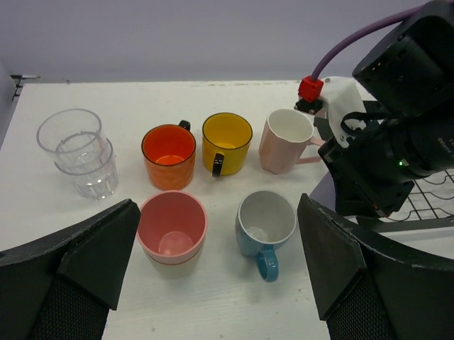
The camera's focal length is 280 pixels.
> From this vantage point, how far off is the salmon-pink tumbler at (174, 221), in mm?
It's roughly 371 millimeters from the lens.
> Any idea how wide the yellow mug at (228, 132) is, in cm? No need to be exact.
8 centimeters
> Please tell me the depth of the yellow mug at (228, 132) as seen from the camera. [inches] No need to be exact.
It's about 21 inches away.
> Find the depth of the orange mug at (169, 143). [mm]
494 millimeters.
